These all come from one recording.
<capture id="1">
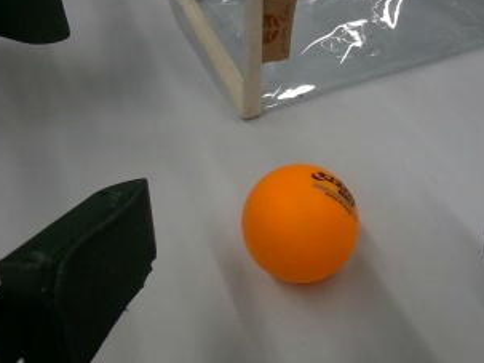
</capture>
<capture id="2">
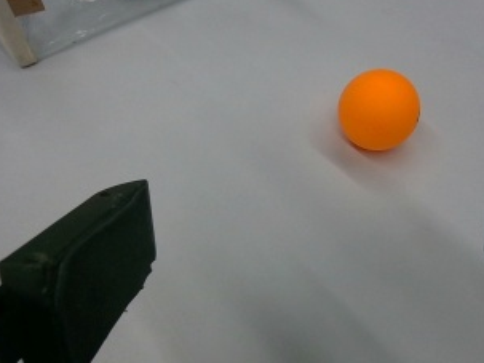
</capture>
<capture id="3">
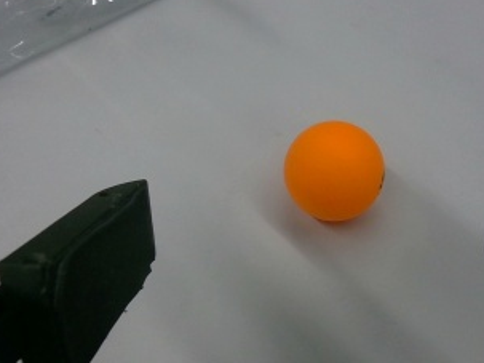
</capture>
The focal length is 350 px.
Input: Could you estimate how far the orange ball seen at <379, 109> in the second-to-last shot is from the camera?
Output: Roughly 15.8 cm from the viewpoint.
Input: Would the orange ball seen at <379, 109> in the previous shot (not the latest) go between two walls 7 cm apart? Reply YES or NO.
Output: YES.
